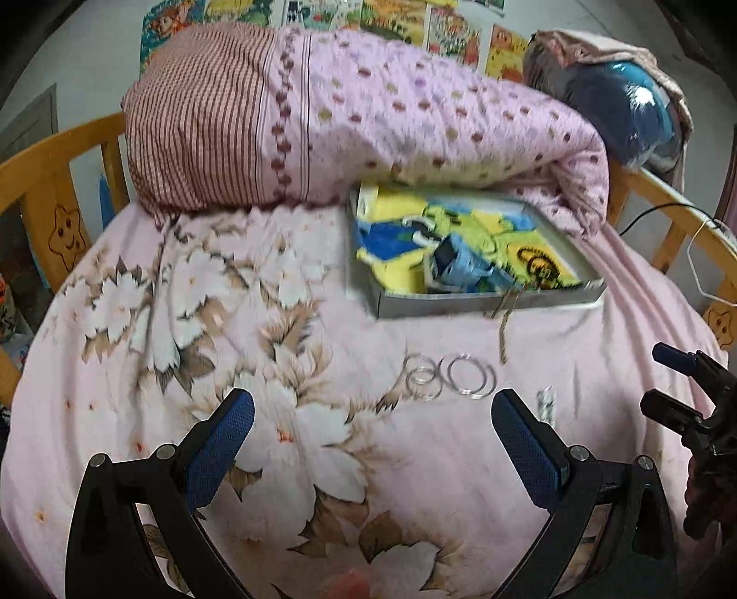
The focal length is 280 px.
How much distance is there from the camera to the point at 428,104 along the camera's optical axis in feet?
1.087

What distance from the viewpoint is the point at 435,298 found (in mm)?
253

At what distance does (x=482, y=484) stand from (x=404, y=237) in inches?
12.20

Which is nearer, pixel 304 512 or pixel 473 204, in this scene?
pixel 304 512

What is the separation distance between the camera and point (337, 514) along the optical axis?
0.453 ft

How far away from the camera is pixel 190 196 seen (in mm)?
332

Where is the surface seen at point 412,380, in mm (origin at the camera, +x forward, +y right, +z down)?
(219, 34, 56)

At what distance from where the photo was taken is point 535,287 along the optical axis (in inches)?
12.88

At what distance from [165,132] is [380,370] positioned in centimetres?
41.3

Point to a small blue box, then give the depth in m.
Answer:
[461, 267], 0.244 m

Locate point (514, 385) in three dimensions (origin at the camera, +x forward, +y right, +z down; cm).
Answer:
(22.2, 12.8, 6.6)

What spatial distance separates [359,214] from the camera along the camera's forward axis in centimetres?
38.9

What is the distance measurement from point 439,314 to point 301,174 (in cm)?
25.4

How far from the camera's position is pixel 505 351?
0.822 ft

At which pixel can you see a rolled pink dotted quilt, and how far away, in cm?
(415,120), 32.6 cm

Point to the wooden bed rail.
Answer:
[46,166]

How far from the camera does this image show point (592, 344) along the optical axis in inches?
10.41

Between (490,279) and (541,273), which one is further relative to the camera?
(541,273)

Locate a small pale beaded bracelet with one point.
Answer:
(546, 401)

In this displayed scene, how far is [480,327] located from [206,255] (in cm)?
32.7

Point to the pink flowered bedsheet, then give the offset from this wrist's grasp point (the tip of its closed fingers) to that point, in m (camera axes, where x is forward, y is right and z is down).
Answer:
(184, 323), offset (0.093, -0.172, -0.023)

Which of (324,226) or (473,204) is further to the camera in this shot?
(473,204)
